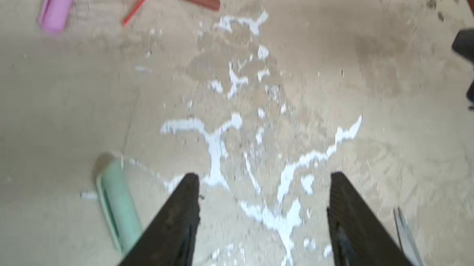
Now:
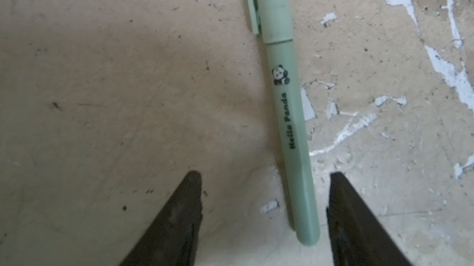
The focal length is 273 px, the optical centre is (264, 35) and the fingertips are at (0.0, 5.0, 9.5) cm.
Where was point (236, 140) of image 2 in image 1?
out of view
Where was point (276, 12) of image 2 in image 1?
[131, 237]
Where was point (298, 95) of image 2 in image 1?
out of view
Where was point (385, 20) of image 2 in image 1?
[209, 197]
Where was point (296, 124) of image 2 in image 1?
out of view
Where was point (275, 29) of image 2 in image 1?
[131, 244]
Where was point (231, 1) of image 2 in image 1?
[99, 235]
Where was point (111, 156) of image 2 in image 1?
out of view
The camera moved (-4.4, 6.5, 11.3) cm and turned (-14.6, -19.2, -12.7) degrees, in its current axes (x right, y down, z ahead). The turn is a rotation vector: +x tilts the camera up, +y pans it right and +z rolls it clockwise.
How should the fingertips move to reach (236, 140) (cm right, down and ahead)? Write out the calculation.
Same point in image 1: out of view, so can't triangulate
Estimated depth ≈ 11.5 cm
Right of the camera ≈ -1.2 cm
Down from the camera ≈ 4.1 cm
Offset = (right, down, depth) - fingertips = (-1.2, 4.1, 11.5) - (0.0, 5.0, 9.5) = (-1.2, -0.9, 2.0) cm
Would closing now pinch that exact spot? no
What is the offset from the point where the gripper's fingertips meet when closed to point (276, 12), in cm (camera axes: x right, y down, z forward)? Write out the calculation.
Same point in image 1: (131, 237)
Lens distortion: small, but non-square pixels can throw off triangulation
Estimated depth ≈ 11.0 cm
Right of the camera = (x - centre x) × depth / focal length = (276 - 264) × 11.0 / 273 = 0.5 cm
Down from the camera = (y - centre y) × depth / focal length = (12 - 35) × 11.0 / 273 = -0.9 cm
Offset = (right, down, depth) - fingertips = (0.5, -0.9, 11.0) - (0.0, 5.0, 9.5) = (0.5, -5.9, 1.5) cm
Would closing now pinch that exact spot? no
